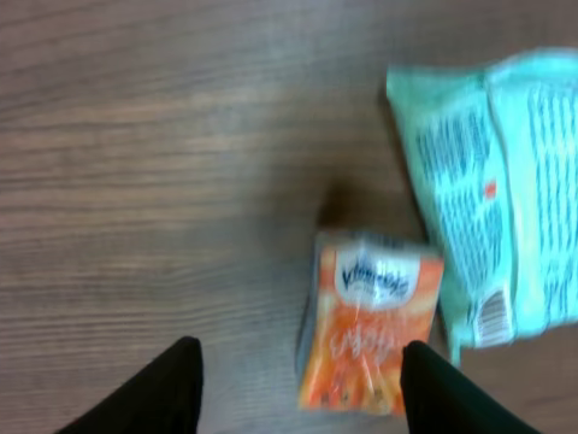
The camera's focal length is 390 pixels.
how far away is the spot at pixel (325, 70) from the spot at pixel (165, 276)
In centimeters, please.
~11.6 cm
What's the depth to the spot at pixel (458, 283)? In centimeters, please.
The depth is 15.4 cm.
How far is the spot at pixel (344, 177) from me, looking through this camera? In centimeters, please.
Its depth is about 16.8 cm.
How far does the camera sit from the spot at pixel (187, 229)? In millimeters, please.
177 mm.
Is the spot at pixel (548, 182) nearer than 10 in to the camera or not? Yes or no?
Yes
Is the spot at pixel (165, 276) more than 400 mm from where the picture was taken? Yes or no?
No
